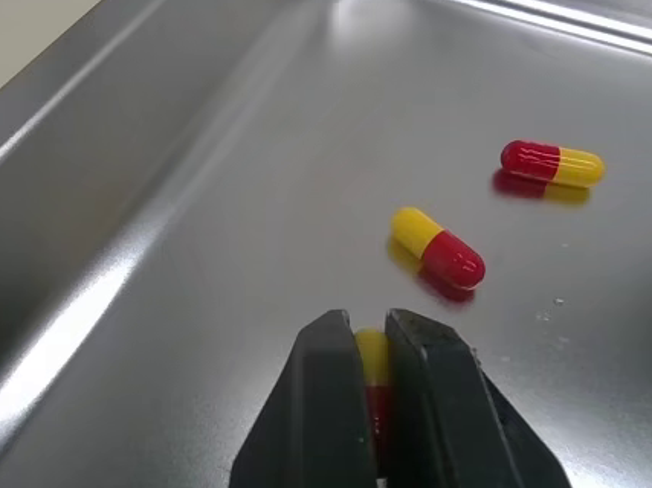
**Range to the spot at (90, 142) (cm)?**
Roughly 10.0 cm.

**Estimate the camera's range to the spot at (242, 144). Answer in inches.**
Depth: 5.0 in.

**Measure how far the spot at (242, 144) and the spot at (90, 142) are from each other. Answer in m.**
About 0.035 m.

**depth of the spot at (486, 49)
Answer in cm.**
The spot at (486, 49) sits about 15.5 cm away.

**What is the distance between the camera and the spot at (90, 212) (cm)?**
10.1 cm or so.

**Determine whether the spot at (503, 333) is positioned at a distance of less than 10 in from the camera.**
yes

